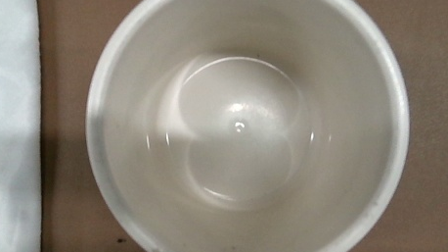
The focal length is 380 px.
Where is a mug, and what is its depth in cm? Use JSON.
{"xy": [247, 106], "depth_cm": 18.7}
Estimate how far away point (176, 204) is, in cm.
16.5
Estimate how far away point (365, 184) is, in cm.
11.7
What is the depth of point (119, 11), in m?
0.193
